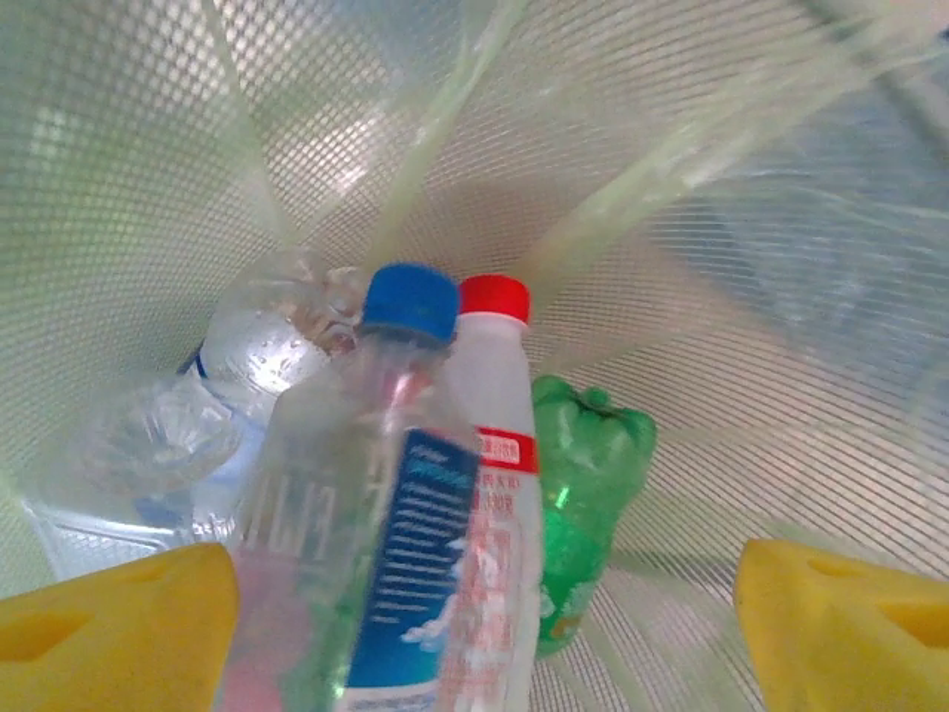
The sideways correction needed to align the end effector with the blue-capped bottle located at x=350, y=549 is 0.03 meters to the left.
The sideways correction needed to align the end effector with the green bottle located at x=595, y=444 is 0.04 meters to the right.
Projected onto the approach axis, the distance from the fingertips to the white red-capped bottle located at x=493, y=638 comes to 0.05 meters.
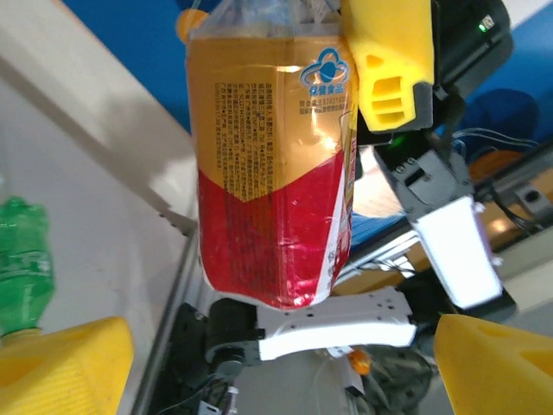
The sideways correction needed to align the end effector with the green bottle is 0.25 meters to the left.
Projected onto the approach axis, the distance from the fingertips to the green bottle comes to 0.20 meters.
